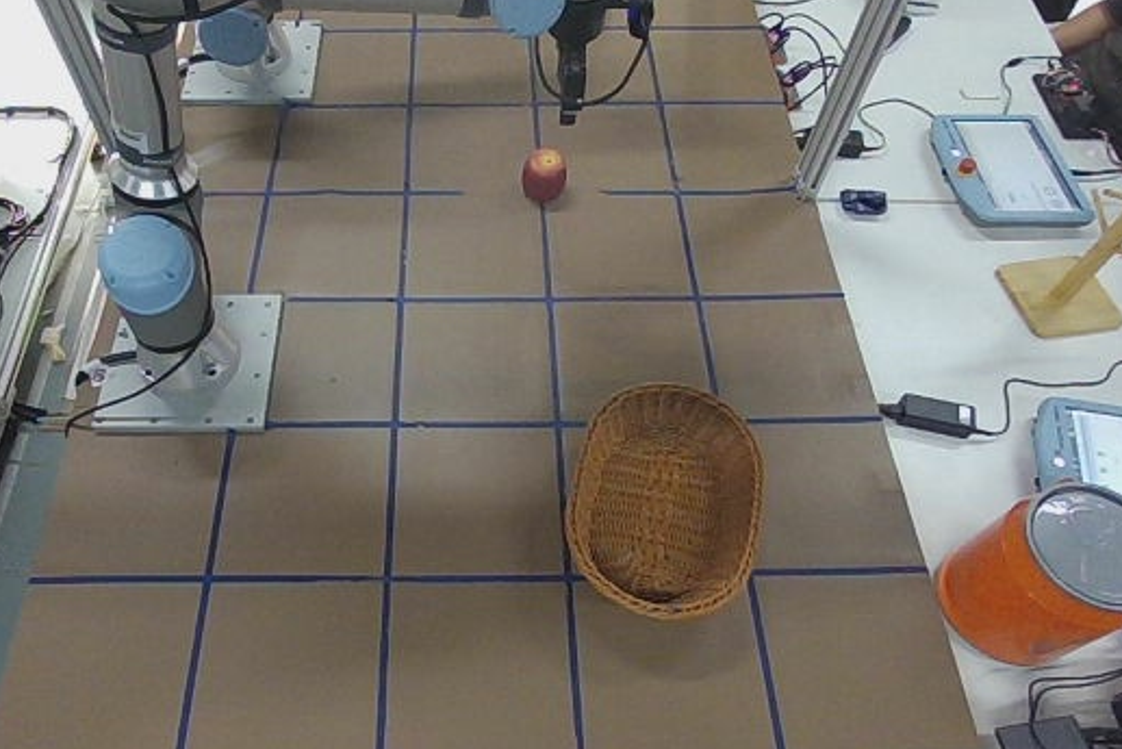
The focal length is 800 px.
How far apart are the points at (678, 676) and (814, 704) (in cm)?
16.6
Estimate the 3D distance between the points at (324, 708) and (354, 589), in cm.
15.6
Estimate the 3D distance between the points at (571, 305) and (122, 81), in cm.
70.0
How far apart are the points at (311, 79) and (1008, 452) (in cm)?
139.4
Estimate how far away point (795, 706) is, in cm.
97.5
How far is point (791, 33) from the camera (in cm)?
174.7
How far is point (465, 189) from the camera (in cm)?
142.4
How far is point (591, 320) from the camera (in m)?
1.275
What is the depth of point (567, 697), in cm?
98.2
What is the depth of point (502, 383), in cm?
121.9
